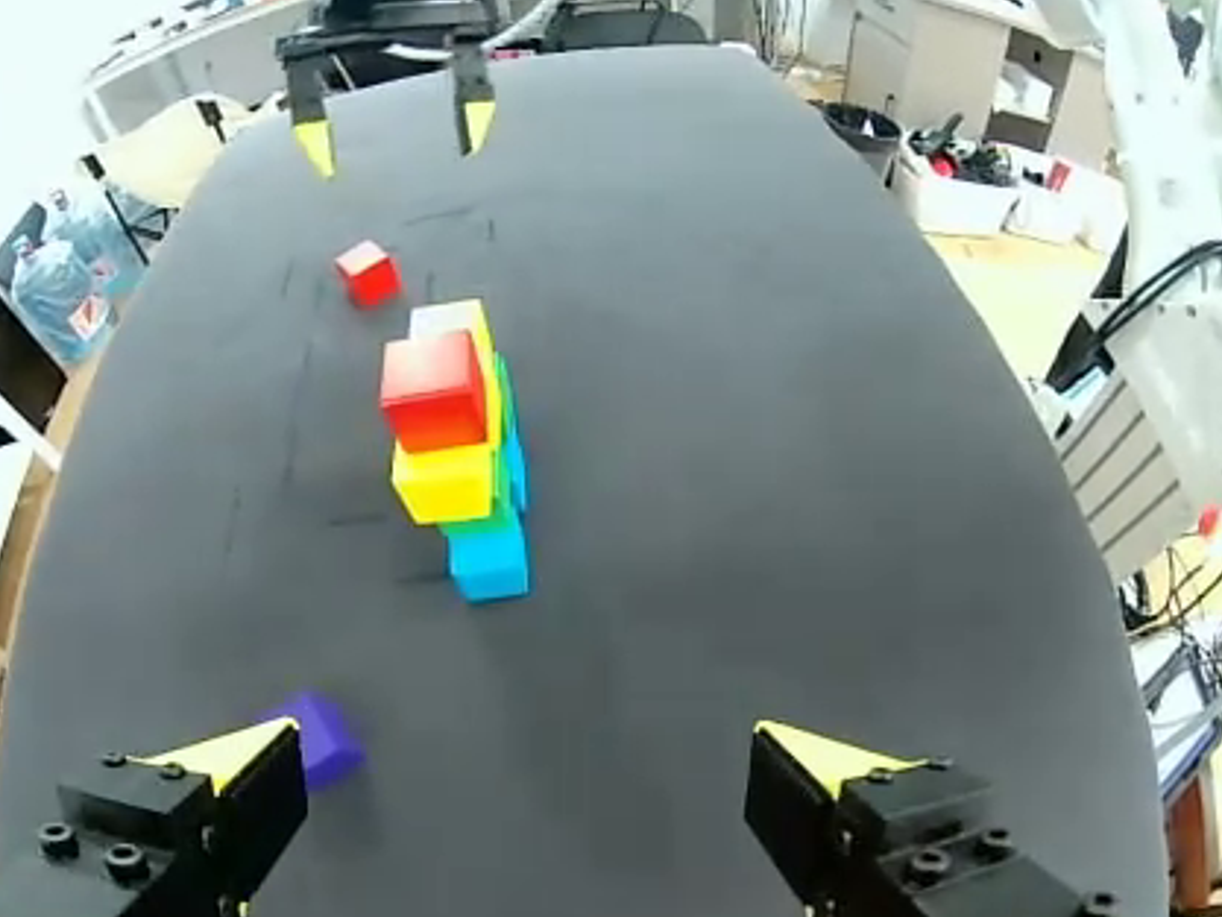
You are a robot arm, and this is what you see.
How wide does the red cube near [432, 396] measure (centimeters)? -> 3.4 centimeters
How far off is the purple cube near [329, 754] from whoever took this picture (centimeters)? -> 22.8 centimeters
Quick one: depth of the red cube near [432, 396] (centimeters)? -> 19.8 centimeters
